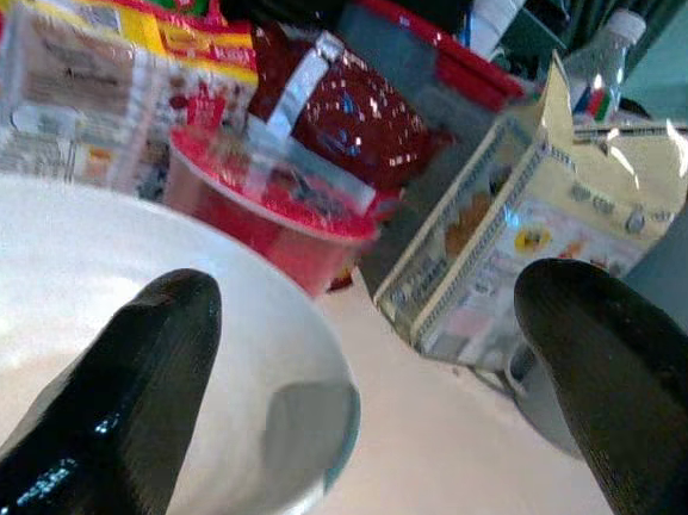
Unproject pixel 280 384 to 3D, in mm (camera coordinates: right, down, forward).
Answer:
(-25, 50, 190)

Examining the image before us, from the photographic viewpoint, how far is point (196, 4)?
36.4 centimetres

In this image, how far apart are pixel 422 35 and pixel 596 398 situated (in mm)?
382

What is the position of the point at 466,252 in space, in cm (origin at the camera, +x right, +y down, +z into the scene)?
(8.9, -0.4, 34.6)

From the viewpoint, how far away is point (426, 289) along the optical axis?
0.374 meters

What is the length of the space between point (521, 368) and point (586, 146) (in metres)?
0.185

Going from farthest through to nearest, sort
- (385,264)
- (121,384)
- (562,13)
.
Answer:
(562,13), (385,264), (121,384)

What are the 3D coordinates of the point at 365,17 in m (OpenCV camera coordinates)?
(0.018, -0.205, 0.405)

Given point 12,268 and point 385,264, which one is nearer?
point 12,268

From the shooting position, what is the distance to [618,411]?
0.244 ft

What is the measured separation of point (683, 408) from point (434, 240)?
32.1 centimetres

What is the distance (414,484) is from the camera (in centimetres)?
24.7

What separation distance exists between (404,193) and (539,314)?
332 mm

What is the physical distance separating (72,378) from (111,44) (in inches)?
10.03

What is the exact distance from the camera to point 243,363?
201 mm

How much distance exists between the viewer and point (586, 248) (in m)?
0.353

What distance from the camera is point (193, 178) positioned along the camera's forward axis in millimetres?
250

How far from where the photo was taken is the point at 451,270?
0.354 m

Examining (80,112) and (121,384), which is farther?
(80,112)

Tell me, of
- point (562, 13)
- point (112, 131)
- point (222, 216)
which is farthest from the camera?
point (562, 13)

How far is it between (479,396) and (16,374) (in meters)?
0.306

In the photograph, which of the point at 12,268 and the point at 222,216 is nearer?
the point at 12,268

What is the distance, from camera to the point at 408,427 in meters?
0.289
